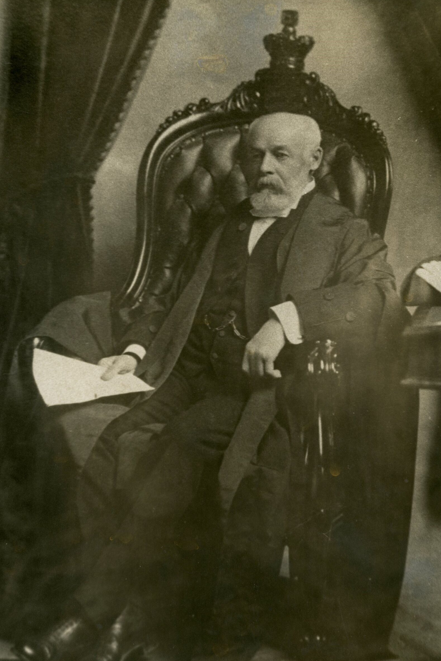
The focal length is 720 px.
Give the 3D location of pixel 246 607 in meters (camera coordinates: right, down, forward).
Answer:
(0.11, 1.14, 2.93)

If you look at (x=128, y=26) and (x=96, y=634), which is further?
(x=128, y=26)

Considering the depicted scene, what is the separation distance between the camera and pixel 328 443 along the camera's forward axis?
119 inches

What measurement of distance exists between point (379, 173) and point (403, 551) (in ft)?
5.66

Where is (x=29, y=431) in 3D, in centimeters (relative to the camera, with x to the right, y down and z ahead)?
(-85, 45, 320)

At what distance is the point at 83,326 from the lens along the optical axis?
333 centimetres

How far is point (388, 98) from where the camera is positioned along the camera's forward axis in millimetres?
3409

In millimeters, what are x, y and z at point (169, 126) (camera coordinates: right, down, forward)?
(-244, -980, 3450)

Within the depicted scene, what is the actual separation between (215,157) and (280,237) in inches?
20.9

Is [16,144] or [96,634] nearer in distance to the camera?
[96,634]

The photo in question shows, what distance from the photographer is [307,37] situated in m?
3.41

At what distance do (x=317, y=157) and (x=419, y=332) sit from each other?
942mm

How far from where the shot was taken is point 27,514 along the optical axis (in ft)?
10.2

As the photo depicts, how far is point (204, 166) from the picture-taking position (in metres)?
3.47

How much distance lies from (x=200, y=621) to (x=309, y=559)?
0.51 m

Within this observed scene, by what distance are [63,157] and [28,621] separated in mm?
2092

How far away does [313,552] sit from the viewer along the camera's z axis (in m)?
2.94

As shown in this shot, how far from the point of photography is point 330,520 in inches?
117

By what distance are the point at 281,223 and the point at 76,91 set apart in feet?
3.82

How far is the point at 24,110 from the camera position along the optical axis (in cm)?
342
